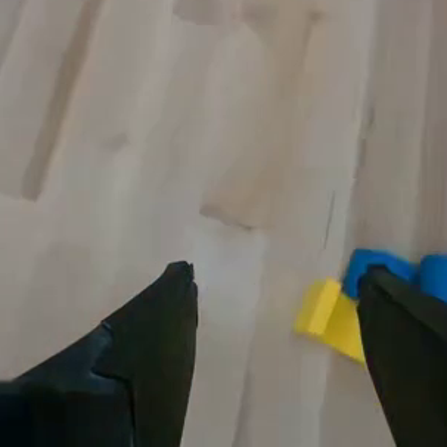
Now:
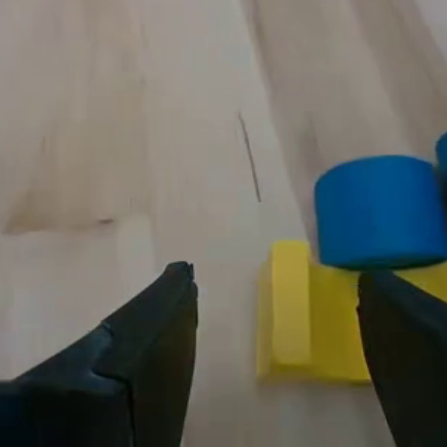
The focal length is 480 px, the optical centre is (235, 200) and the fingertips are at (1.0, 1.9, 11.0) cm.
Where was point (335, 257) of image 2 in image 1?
[348, 295]
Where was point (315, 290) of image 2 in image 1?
[333, 306]
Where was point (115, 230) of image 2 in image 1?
[252, 236]
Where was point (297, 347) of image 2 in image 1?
[318, 326]
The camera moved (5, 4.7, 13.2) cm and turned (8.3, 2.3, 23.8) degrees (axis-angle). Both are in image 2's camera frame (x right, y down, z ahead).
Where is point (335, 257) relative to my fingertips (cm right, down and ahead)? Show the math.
In image 1: (348, 295)
Lens distortion: small
Without the rotation = (348, 295) rotated by (-8.3, -2.3, -23.8) degrees = (375, 315)
Parallax in y = 315 - 257 = 58 px
Pixels from centre = 315 - 200 = 115 px
Depth = (focal length × move down - pixels from centre × move ahead) / parallax = (480 × 4.7 - 115 × 13.2) / 58 = (2256 - 1518) / 58 = 738 / 58 = 12.7 cm
Right of the camera = (x - centre x) × depth / focal length = (335 - 235) × 12.7 / 480 = 2.6 cm
Down from the camera = (y - centre y) × depth / focal length = (257 - 200) × 12.7 / 480 = 1.5 cm
From the fingertips = (right, down, depth) - fingertips = (2.6, 1.5, 12.7) - (1.0, 1.9, 11.0) = (1.6, -0.4, 1.7) cm
If I closed now, would that point be between the fingertips? no
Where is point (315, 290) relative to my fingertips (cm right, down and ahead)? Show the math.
In image 1: (333, 306)
Lens distortion: small
Without the rotation = (333, 306) rotated by (-8.3, -2.3, -23.8) degrees = (367, 331)
Parallax in x = 367 - 315 = 52 px
Pixels from centre = 367 - 235 = 132 px
Depth = (focal length × move right - pixels from centre × move ahead) / parallax = (480 × 5 - 132 × 13.2) / 52 = (2400 - 1742.4) / 52 = 657.6 / 52 = 12.6 cm
Right of the camera = (x - centre x) × depth / focal length = (315 - 235) × 12.6 / 480 = 2.1 cm
Down from the camera = (y - centre y) × depth / focal length = (290 - 200) × 12.6 / 480 = 2.4 cm
From the fingertips = (right, down, depth) - fingertips = (2.1, 2.4, 12.6) - (1.0, 1.9, 11.0) = (1.1, 0.5, 1.6) cm
If I closed now, would that point be between the fingertips? maybe
